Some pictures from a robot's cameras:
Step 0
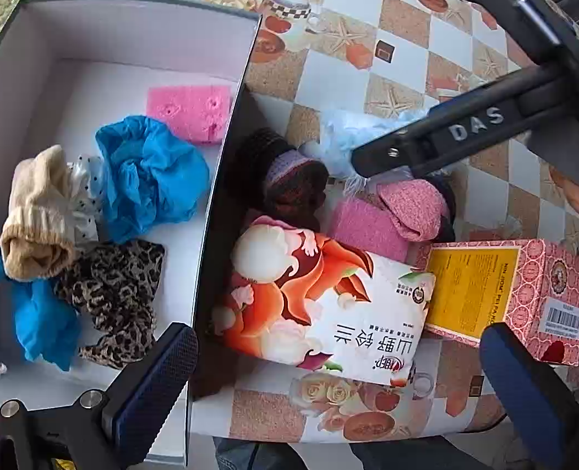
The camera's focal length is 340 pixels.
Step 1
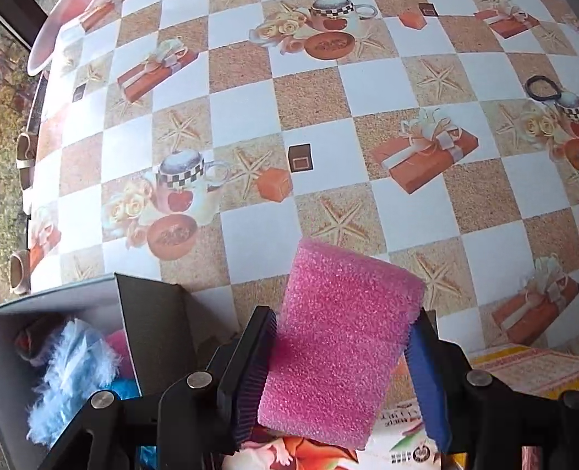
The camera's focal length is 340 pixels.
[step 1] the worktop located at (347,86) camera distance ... 29.7 centimeters
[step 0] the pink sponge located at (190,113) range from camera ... 24.6 centimeters
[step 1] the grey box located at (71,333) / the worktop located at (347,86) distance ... 33.4 centimeters
